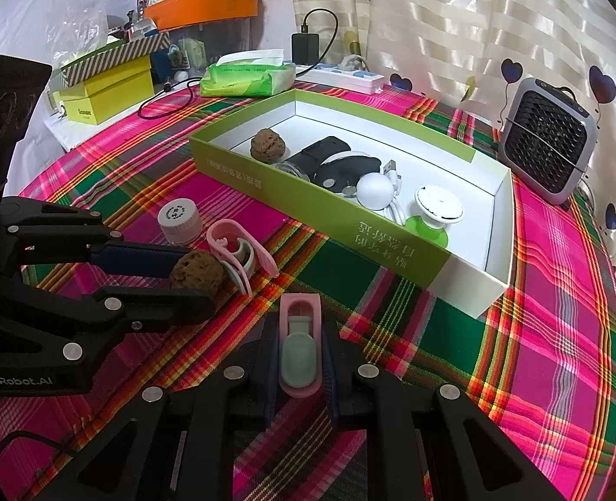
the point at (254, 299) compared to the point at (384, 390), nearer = point at (384, 390)
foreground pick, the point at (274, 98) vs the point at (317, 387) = point at (317, 387)
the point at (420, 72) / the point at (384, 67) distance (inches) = 2.9
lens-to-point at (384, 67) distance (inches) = 16.3
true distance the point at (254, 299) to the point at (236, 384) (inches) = 2.7
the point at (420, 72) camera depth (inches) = 15.1
